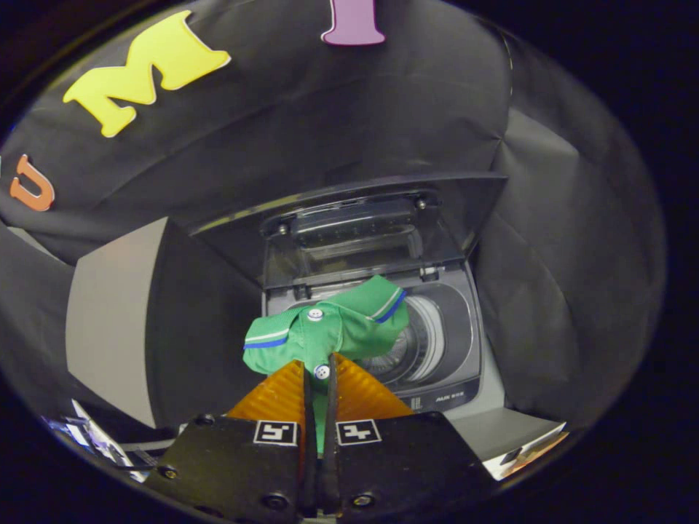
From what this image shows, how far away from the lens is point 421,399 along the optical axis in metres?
0.34

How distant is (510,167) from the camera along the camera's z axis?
0.45 meters

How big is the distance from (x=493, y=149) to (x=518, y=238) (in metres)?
0.28

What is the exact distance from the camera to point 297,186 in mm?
711

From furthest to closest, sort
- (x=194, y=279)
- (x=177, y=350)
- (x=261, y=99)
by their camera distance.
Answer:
(x=261, y=99)
(x=194, y=279)
(x=177, y=350)

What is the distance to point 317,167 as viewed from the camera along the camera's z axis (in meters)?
0.65

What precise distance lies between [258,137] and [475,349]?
27.29 inches

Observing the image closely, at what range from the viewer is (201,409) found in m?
0.21

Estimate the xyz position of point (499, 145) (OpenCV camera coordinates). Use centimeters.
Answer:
(38.7, -33.7, 44.0)

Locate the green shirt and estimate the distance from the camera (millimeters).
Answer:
(330,327), 152 millimeters

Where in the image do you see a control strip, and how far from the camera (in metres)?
(443,399), 0.331 metres

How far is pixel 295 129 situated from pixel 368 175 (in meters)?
0.30

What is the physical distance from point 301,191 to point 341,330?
687mm

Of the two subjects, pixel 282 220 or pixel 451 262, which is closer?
pixel 282 220

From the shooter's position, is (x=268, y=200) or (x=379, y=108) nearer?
(x=379, y=108)

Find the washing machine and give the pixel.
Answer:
(443, 349)

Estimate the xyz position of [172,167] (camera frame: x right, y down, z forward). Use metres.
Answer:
(-0.454, -0.296, 0.452)

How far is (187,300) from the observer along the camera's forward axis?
0.27 m

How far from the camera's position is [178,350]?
0.735 feet

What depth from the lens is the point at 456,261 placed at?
1.342 ft
